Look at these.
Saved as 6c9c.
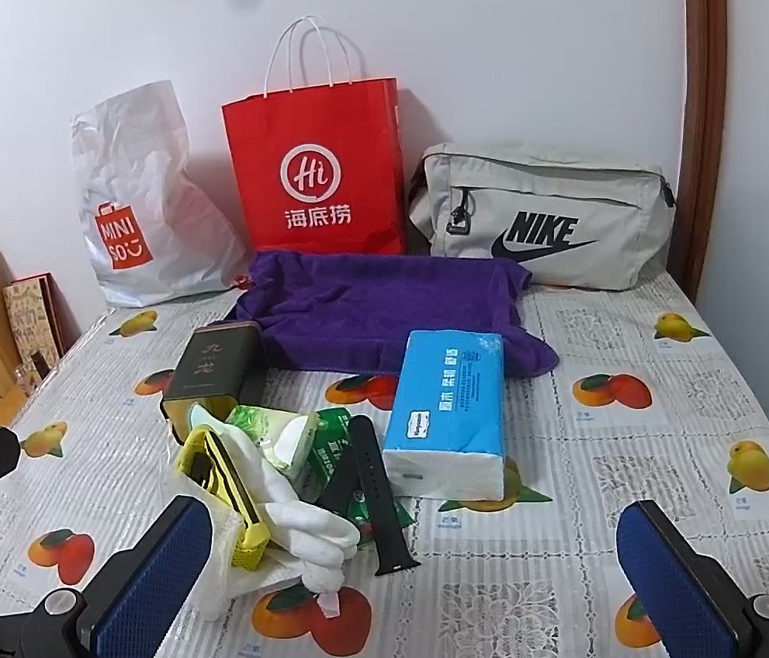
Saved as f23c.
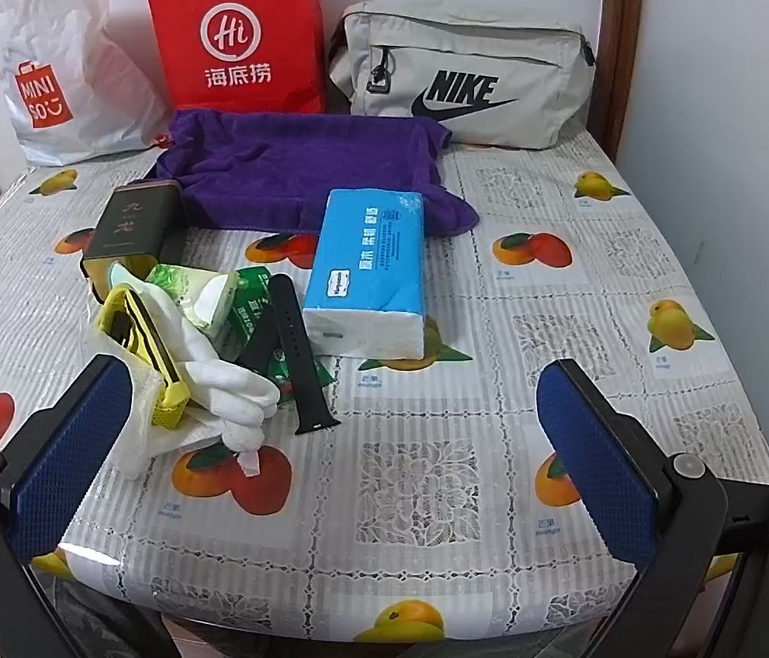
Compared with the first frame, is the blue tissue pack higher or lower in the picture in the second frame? higher
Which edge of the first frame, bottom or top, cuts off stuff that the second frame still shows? bottom
